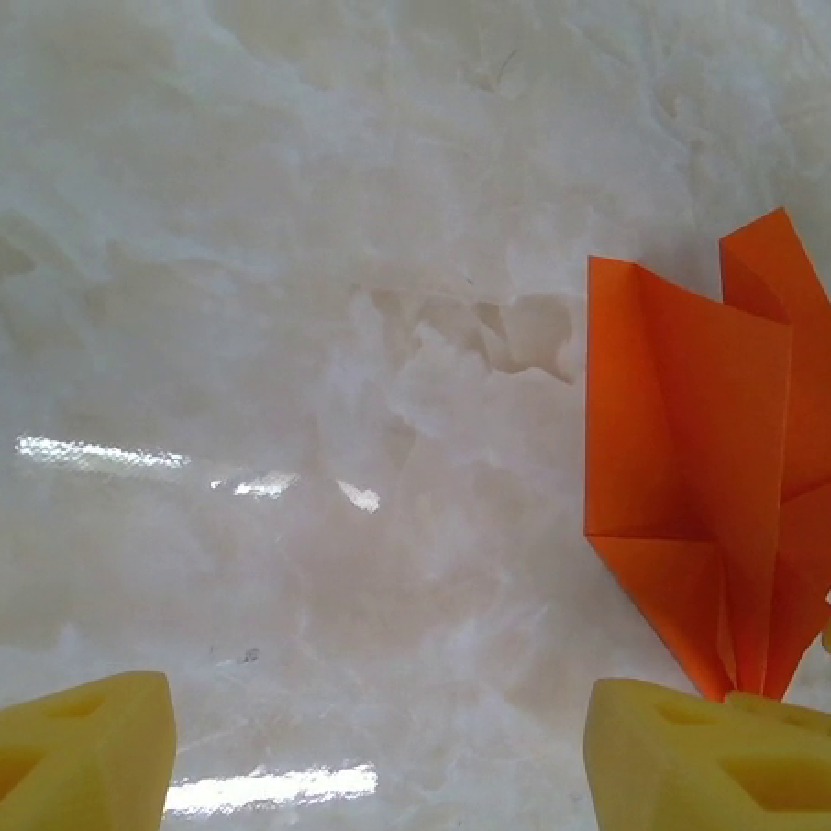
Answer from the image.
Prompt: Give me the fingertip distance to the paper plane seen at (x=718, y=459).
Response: I estimate 19.9 cm.

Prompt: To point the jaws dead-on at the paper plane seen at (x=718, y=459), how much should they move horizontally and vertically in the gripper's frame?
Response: Go 11.8 cm to the right and 4.2 cm down.

